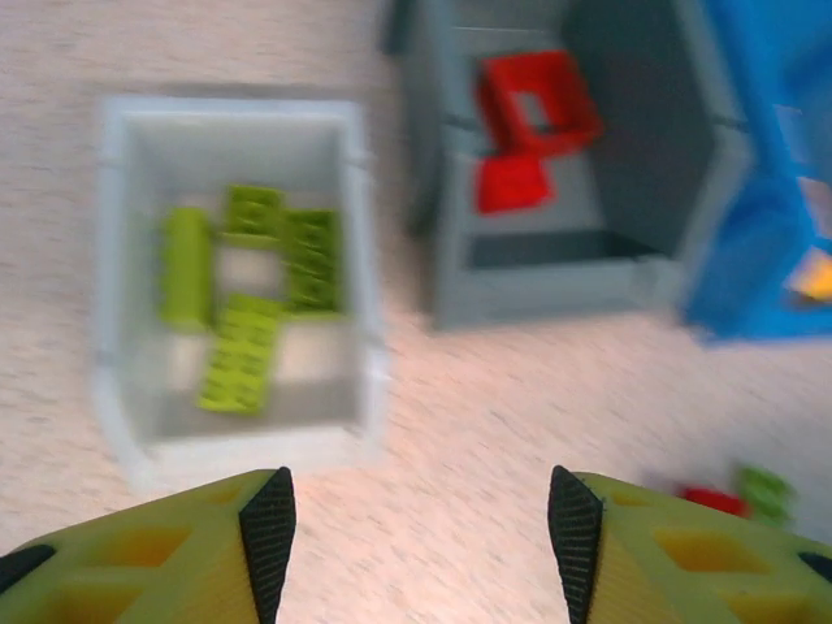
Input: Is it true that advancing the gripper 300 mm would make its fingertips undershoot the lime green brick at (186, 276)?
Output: Nope
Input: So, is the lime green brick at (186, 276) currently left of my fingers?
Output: Yep
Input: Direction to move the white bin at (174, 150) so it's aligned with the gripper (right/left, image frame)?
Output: right
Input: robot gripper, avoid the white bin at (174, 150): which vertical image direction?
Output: down
